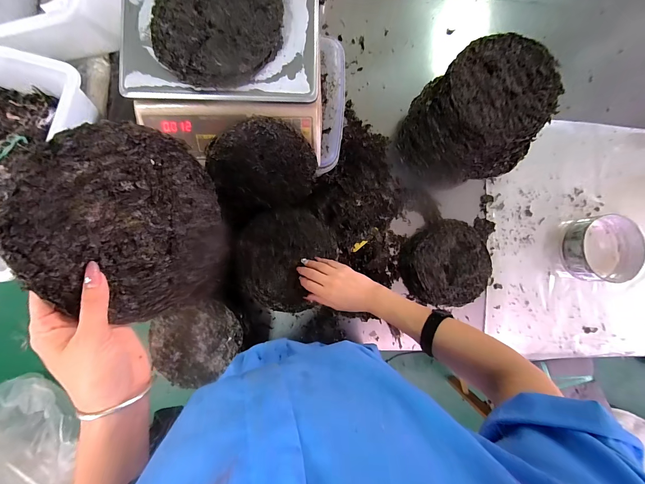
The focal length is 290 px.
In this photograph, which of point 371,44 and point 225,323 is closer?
point 225,323

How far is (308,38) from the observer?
1.581 feet

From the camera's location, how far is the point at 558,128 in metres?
0.808

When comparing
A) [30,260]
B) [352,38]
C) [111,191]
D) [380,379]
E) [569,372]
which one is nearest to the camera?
[30,260]

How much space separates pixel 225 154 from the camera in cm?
50.6

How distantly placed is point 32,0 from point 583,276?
4.558 ft

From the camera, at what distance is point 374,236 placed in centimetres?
75.2

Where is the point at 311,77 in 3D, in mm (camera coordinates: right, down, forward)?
(-19, -275, 482)

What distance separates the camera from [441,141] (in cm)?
56.6

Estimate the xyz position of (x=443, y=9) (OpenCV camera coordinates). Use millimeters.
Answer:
(345, -661, 817)

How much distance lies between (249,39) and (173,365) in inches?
24.64

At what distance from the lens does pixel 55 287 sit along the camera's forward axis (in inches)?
9.32

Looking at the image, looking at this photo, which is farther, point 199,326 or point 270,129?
point 199,326

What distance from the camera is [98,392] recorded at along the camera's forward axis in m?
0.229

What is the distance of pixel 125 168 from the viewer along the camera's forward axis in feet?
0.900

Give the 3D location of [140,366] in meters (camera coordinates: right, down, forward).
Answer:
(-0.169, 0.116, 0.268)

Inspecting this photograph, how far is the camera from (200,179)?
1.146ft

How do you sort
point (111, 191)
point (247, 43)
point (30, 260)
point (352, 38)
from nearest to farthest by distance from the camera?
point (30, 260) → point (111, 191) → point (247, 43) → point (352, 38)

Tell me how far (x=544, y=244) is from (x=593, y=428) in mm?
697

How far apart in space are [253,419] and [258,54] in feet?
1.628

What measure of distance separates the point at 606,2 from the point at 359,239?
1.130 meters

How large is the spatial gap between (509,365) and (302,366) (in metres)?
0.266
